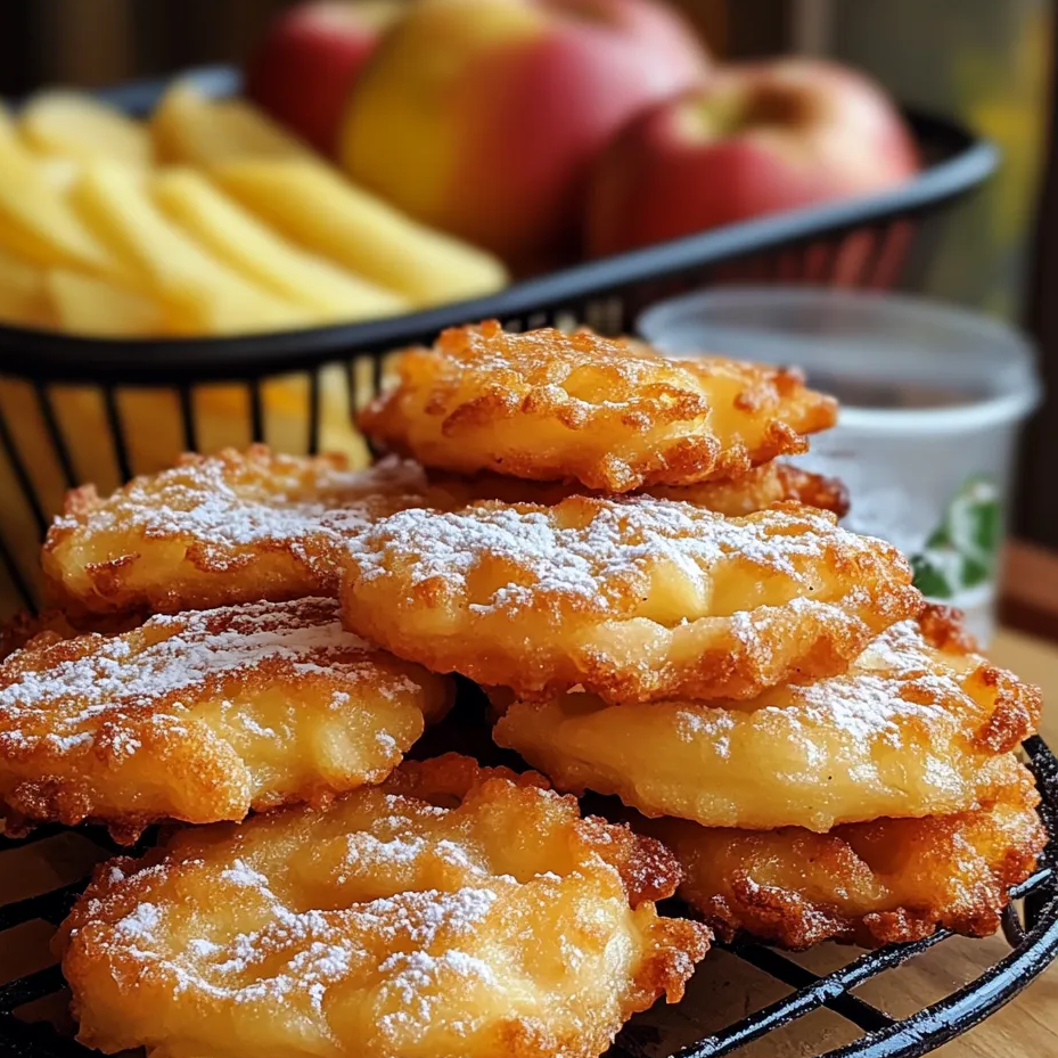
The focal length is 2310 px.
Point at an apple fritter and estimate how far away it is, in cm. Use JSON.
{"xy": [379, 946], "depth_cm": 29.2}
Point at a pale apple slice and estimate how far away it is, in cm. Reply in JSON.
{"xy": [359, 229], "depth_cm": 50.4}
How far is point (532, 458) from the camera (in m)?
0.32
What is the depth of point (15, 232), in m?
0.48
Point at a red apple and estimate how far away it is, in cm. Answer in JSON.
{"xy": [745, 152], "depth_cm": 53.6}
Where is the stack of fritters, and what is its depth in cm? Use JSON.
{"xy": [581, 674], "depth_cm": 29.9}
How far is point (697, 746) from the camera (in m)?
0.30
